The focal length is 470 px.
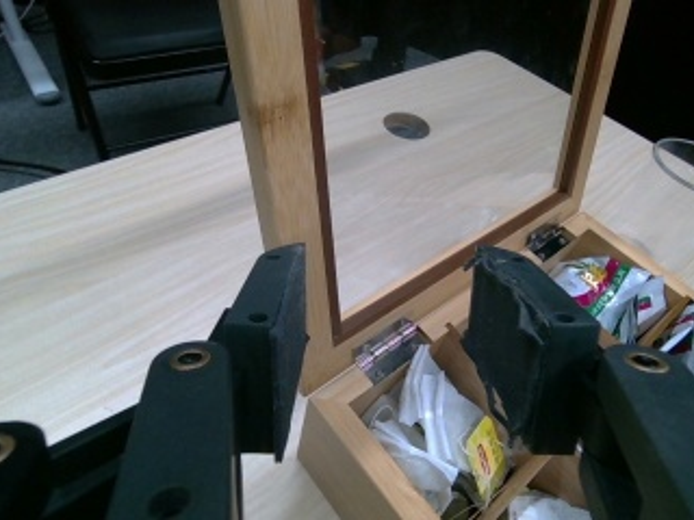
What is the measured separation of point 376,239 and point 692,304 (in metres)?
0.20

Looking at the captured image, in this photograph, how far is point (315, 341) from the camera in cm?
19.1

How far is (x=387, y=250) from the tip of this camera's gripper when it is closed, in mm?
95

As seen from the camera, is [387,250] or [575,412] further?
[387,250]

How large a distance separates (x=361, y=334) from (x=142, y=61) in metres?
0.95

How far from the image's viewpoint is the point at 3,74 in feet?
4.87

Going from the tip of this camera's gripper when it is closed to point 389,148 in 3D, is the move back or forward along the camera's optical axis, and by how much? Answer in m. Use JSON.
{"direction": "forward", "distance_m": 0.069}

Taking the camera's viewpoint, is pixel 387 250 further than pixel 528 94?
No

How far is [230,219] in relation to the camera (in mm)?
364

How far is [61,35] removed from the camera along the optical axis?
3.093 feet

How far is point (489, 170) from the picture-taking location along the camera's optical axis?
0.24 meters

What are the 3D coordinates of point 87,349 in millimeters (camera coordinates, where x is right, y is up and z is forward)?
(-153, -53, 277)

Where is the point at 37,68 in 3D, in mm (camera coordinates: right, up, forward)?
(-954, 593, 1451)

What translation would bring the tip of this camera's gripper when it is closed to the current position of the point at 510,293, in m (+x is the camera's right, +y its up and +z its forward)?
(0.020, 0.001, -0.025)

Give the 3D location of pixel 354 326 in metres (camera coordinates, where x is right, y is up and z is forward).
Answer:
(0.003, -0.029, 0.205)

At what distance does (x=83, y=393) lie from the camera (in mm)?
260

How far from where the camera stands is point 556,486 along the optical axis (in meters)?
0.21

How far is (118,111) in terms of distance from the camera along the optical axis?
56.16 inches

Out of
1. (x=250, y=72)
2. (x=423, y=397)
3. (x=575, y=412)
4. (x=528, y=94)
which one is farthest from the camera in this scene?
(x=528, y=94)

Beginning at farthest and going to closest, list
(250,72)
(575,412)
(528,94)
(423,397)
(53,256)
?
(53,256) > (528,94) > (423,397) > (250,72) > (575,412)

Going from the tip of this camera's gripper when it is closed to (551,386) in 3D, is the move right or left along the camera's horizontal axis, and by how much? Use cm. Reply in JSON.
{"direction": "right", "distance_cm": 2.4}

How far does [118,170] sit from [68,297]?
0.422 feet

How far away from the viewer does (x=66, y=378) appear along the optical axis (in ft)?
0.87

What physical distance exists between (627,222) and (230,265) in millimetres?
359

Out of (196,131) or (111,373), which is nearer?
(111,373)

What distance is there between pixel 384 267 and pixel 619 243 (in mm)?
179

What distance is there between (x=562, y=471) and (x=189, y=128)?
4.690 ft
